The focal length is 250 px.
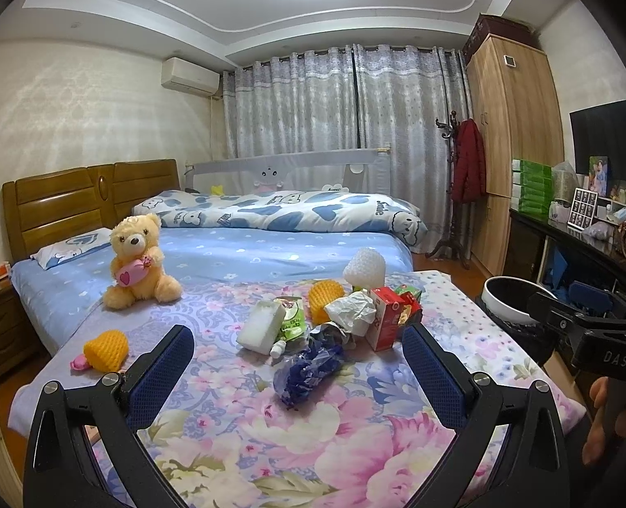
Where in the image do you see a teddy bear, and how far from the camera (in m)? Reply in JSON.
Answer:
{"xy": [139, 262], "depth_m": 0.448}

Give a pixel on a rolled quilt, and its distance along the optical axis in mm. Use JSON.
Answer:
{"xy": [292, 214], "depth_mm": 1315}

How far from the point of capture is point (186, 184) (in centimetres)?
228.1

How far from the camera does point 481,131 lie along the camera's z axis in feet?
5.454

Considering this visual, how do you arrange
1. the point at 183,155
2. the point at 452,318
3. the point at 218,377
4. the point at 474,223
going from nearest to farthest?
the point at 218,377, the point at 452,318, the point at 474,223, the point at 183,155

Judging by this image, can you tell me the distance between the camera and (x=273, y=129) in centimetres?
256.6

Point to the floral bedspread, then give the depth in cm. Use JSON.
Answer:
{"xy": [292, 431], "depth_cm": 22.7}

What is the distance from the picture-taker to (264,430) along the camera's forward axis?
0.225m

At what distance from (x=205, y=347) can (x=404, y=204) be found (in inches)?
49.15

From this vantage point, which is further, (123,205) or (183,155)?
(183,155)

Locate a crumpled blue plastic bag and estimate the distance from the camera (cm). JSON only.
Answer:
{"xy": [308, 369], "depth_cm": 26.5}

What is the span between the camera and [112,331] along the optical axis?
31.0 cm

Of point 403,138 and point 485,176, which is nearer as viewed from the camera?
point 485,176

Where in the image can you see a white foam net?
(365, 267)

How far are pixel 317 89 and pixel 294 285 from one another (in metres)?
2.473

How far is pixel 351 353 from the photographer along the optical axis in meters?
0.354

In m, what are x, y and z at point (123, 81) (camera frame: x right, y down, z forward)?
(-1.657, -1.559, 1.371)

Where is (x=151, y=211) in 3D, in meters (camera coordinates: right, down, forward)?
(-1.257, -0.337, 1.665)

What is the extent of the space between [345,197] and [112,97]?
2.134 metres

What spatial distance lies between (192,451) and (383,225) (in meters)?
1.084

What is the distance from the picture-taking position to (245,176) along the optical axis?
2.074 meters

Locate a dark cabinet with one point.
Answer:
(570, 254)

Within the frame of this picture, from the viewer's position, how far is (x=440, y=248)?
2344 millimetres
